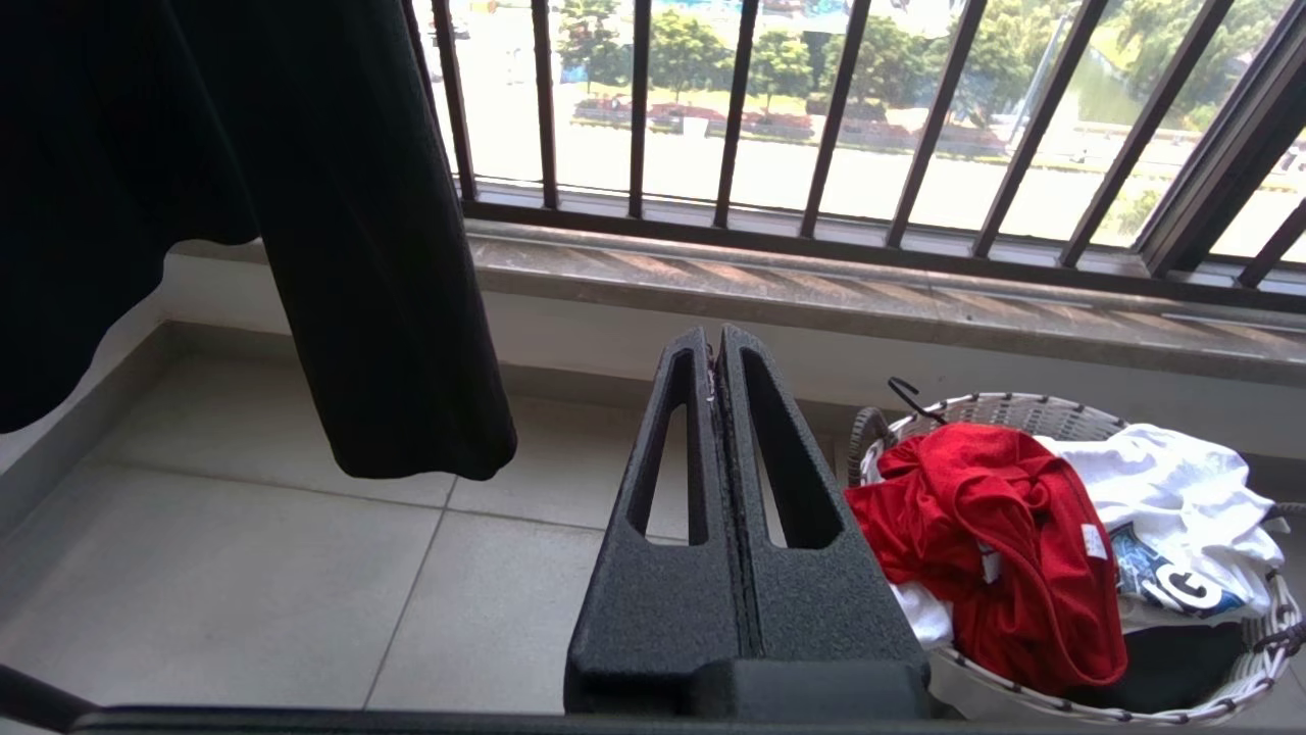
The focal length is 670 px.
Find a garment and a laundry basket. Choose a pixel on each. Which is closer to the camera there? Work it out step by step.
Garment: pixel (976, 488), depth: about 54.9 cm
Laundry basket: pixel (1041, 414), depth: about 75.4 cm
Depths: 54.9 < 75.4
Closer: garment
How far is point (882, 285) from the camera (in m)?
0.978
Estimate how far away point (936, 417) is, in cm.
73.4
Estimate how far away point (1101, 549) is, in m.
0.545
